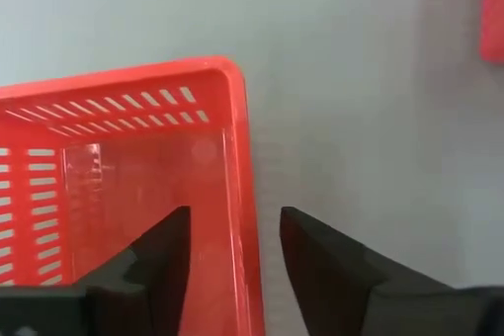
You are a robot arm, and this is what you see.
From the fingertips, the distance to the red basket at (x=73, y=155) comes to 10.2 cm.
